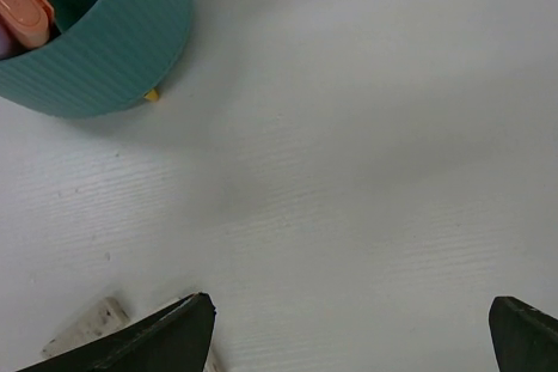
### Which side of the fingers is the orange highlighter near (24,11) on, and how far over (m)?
left: 0.139

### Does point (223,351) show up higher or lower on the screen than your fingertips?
lower

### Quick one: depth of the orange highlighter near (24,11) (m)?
0.199

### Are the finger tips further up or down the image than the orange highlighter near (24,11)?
down

